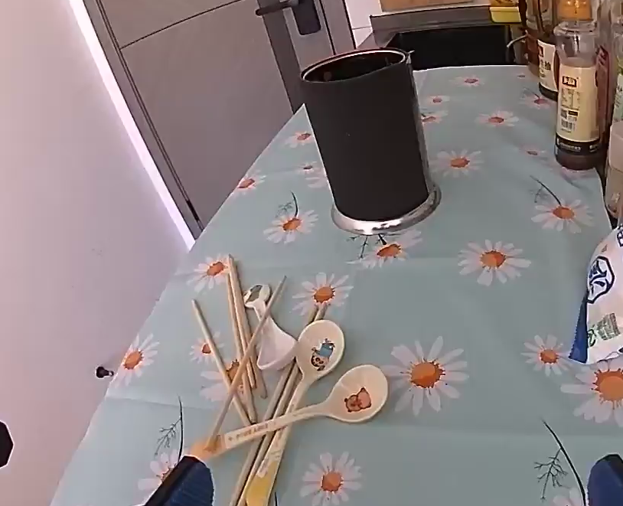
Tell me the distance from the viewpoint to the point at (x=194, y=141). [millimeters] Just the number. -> 1761
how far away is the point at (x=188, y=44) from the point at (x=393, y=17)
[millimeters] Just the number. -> 706
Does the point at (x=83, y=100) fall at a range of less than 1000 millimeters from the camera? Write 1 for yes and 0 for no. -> 0
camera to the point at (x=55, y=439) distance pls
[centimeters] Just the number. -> 137.8
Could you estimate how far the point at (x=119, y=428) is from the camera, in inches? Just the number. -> 14.8
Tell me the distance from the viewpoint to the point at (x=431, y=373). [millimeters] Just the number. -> 321
